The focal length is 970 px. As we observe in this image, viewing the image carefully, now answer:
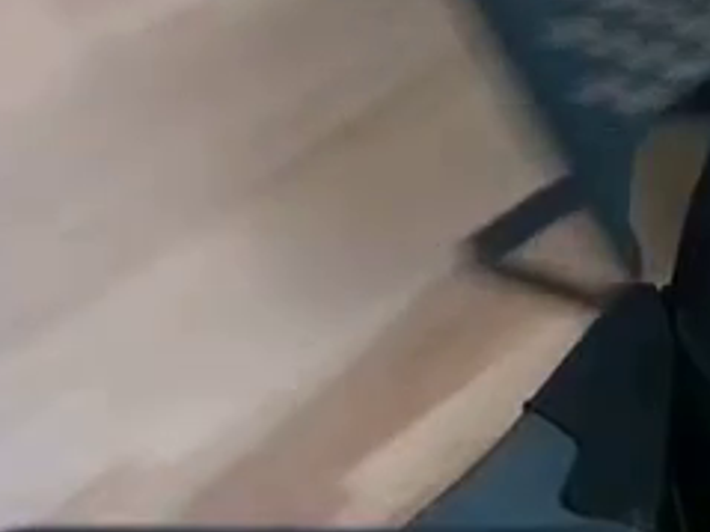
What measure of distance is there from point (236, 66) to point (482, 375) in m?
0.150

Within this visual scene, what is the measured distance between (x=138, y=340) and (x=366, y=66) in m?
0.123

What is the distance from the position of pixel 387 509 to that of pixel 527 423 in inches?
12.77

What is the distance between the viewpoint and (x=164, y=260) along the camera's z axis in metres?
0.354

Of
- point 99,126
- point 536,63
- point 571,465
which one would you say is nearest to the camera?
point 571,465

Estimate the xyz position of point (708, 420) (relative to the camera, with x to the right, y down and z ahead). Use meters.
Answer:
(0.029, 0.013, 0.078)

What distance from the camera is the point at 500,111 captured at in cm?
37.3

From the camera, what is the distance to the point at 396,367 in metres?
0.378

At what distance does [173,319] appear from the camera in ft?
1.174

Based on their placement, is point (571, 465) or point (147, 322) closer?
point (571, 465)

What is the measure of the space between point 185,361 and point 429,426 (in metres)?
0.094

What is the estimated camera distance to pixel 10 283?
0.345 metres

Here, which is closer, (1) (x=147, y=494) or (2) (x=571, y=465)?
(2) (x=571, y=465)

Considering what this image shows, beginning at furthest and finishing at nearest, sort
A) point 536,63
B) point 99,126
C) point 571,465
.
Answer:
point 99,126 → point 536,63 → point 571,465

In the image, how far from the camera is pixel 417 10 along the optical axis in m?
0.361

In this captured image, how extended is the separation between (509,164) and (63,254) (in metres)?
0.160

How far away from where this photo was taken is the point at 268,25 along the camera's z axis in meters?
0.350

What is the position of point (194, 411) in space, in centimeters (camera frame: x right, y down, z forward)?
(-5.3, 5.0, 36.4)

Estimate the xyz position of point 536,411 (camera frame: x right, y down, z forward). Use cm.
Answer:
(1.4, 1.1, 7.3)

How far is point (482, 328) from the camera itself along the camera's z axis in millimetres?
384

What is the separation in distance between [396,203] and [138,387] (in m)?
0.108

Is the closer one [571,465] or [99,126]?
[571,465]

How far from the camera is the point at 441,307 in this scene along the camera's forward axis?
379mm
